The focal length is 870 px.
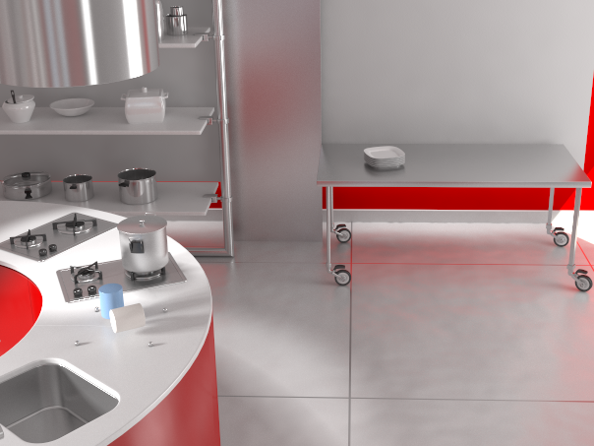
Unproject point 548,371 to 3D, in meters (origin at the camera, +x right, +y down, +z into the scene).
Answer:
(1.25, 0.74, 4.33)

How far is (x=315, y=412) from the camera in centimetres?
406

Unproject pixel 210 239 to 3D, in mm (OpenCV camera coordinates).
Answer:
(-582, 112, 5931)

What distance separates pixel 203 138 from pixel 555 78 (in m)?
2.28

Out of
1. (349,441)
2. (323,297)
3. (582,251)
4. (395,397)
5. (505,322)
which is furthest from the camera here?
(582,251)

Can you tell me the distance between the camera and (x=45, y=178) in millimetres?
5592

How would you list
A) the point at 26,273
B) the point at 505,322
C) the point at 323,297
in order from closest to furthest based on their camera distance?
the point at 26,273 < the point at 505,322 < the point at 323,297

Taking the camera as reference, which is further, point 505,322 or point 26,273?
point 505,322

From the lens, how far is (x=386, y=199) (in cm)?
611

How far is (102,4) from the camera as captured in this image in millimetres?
2976

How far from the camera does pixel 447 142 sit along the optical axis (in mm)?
5615

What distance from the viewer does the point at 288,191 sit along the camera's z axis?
574 cm

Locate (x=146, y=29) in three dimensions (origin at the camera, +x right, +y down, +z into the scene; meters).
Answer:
(-0.55, -0.70, 3.16)

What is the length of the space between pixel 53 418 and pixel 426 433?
1.73 m

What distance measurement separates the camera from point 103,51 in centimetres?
303

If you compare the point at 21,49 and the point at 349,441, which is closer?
the point at 21,49

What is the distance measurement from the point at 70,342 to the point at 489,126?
3440mm

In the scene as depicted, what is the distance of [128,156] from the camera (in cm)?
579

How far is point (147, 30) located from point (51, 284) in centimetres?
103

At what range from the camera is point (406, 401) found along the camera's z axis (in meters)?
4.12

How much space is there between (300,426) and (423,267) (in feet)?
5.95

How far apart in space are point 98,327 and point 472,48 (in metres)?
3.27

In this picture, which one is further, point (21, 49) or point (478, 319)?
point (478, 319)
